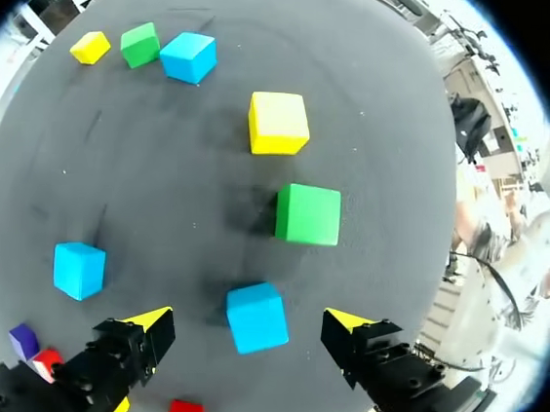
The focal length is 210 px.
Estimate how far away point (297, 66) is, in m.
0.129
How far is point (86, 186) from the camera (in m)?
0.119
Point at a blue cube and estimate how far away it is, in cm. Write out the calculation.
Pixel: (257, 318)
Endpoints: (228, 324), (284, 311)
Size in the image = √((284 - 228)² + (324 - 311)²) = 57 px
Real size ≈ 3.0 cm
Distance from the camera = focal length · real size / size in the image = 210 · 3.0 / 57 = 11.1 cm
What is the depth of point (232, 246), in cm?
13.1
